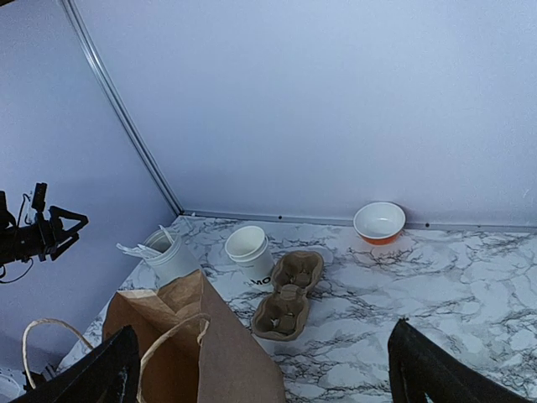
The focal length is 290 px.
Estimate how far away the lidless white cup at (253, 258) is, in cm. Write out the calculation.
True size ≈ 6.9 cm
Edges: (239, 266), (269, 251)
Size in pixels = sqrt((269 - 239)^2 + (266 - 251)^2) = 34 px
Distance = focal length * true size / size in pixels = 290 * 6.9 / 34 = 58.9 cm
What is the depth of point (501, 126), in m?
0.40
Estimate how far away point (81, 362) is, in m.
0.07
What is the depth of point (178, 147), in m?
0.86
